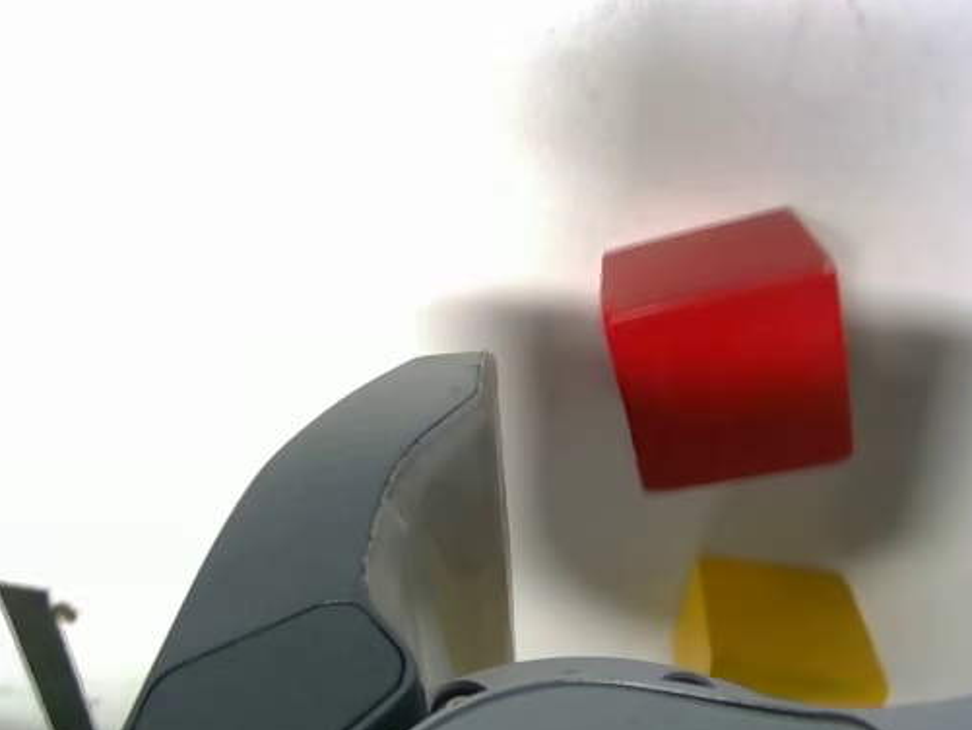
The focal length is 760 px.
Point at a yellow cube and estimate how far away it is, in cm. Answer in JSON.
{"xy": [778, 631], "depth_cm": 18.4}
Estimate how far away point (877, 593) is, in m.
0.205
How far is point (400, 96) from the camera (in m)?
0.157
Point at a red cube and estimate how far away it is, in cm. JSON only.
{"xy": [722, 313], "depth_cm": 13.5}
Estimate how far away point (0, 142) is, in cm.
17.5
